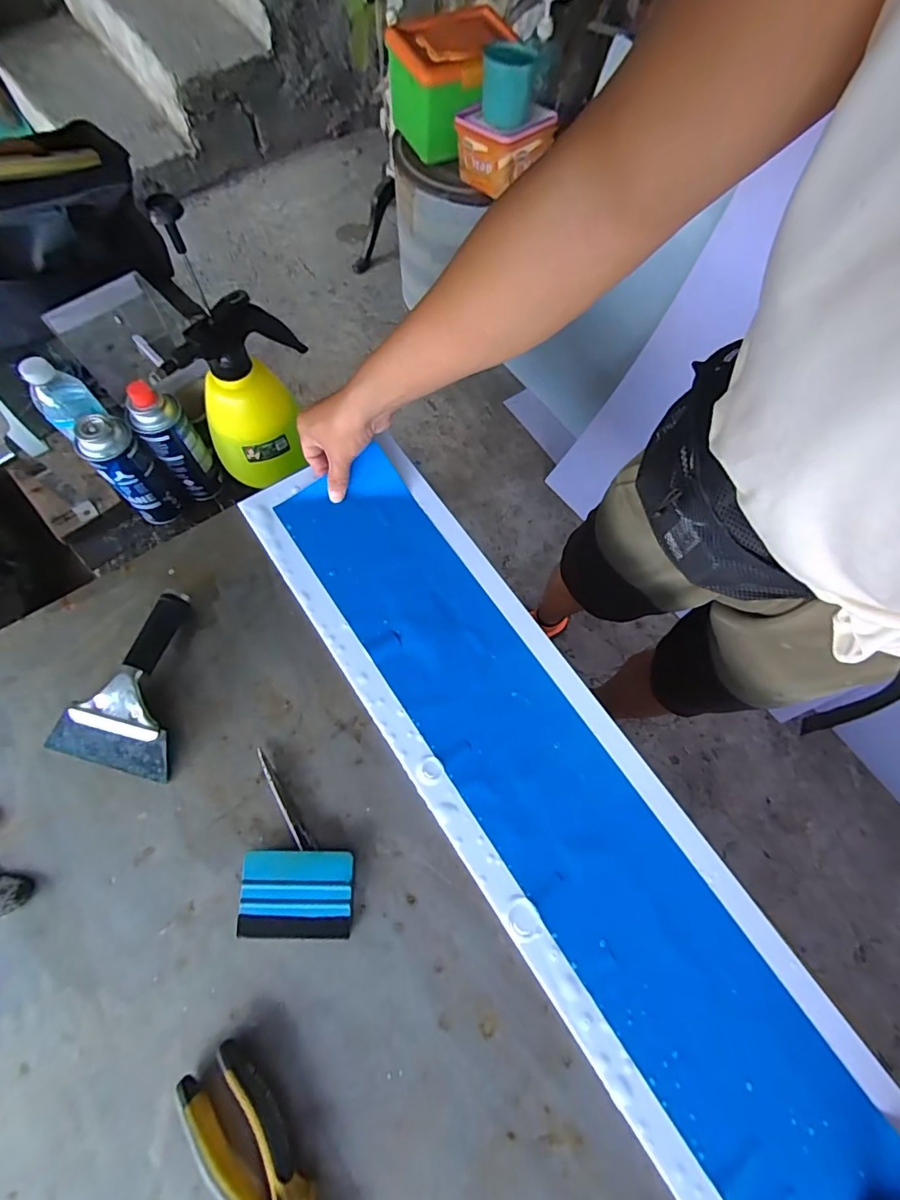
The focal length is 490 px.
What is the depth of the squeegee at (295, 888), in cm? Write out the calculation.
Opposite edges: (239, 893), (353, 893)
Actual size ≈ 10.2 cm
Size in pixels = 353 - 239 = 114 px
Distance = focal length * actual size / size in pixels = 490 * 10.2 / 114 = 43.8 cm
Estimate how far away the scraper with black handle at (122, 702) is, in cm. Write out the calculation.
Opposite edges: (173, 591), (119, 771)
Actual size ≈ 18.6 cm
Size in pixels = sqrt((173 - 119)^2 + (771 - 591)^2) = 188 px
Distance = focal length * actual size / size in pixels = 490 * 18.6 / 188 = 48.5 cm
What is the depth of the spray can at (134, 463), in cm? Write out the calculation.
Opposite edges: (80, 418), (177, 519)
Actual size ≈ 19.3 cm
Size in pixels = sqrt((177 - 80)^2 + (519 - 418)^2) = 140 px
Distance = focal length * actual size / size in pixels = 490 * 19.3 / 140 = 67.5 cm
